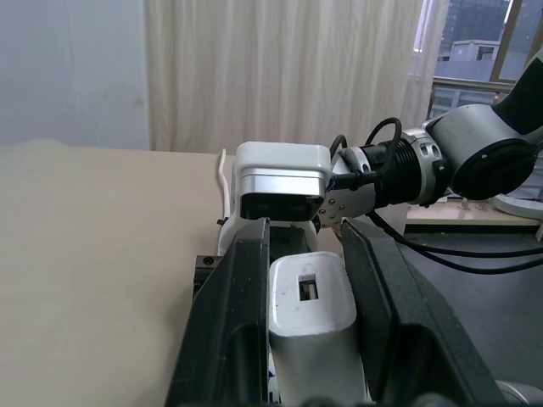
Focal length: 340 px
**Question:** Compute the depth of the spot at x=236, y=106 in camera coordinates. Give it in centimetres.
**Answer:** 144.4 centimetres

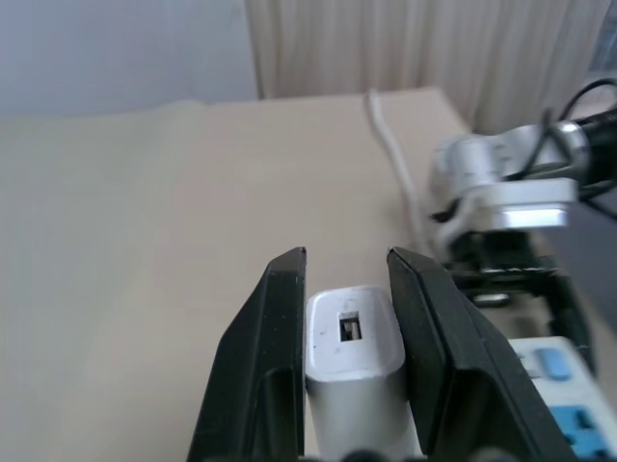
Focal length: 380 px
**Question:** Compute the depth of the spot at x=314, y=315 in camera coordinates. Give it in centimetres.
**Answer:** 8.9 centimetres

